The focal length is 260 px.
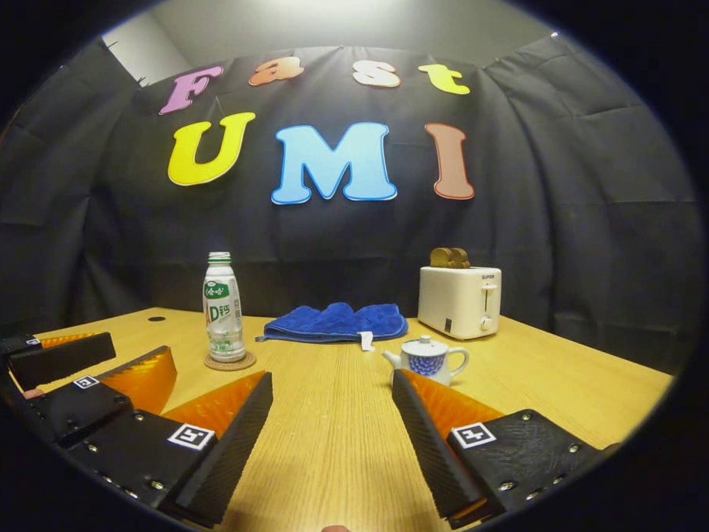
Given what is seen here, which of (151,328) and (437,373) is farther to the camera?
(151,328)

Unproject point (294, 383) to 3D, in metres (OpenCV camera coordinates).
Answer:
(-0.078, 0.183, 0.295)

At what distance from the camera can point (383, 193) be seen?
679 mm

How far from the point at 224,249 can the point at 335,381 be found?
0.57 metres

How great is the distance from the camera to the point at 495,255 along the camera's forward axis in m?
0.70

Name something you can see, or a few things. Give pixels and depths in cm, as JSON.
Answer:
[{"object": "blue cloth", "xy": [337, 322], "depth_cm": 50.8}, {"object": "white toaster", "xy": [460, 300], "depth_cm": 46.6}, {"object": "wooden table", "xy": [325, 449], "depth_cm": 16.2}, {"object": "small white-and-blue teapot", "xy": [425, 359], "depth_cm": 27.1}]

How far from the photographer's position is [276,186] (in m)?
0.66

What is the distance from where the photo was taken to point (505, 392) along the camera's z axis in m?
0.23

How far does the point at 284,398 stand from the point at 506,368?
0.33 metres

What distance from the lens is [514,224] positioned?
0.66 metres

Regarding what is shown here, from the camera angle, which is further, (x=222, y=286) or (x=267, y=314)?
(x=267, y=314)

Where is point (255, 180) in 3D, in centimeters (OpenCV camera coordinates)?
(-29.3, -29.5, 65.7)

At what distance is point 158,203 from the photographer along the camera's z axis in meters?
0.61

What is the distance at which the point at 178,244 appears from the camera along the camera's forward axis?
64.8 centimetres

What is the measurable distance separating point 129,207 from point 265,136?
1.826 ft

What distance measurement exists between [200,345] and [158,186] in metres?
0.66

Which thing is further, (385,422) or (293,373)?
(293,373)

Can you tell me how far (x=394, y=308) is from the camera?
62.3 cm
